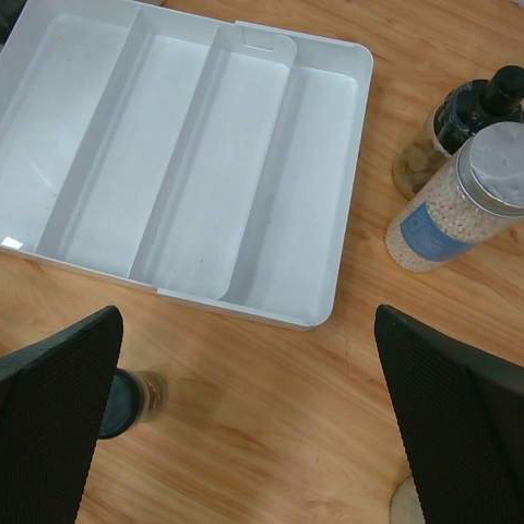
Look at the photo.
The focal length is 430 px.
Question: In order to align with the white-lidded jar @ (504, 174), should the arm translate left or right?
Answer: Confirmed: right.

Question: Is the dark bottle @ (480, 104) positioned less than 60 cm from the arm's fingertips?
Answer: Yep.

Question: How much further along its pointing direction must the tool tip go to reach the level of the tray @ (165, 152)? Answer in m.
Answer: Around 0.257 m to go.

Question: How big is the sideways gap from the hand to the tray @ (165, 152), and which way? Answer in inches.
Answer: Best guess: 3.2 in to the left.

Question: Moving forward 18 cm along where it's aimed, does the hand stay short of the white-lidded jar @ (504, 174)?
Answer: Nope.

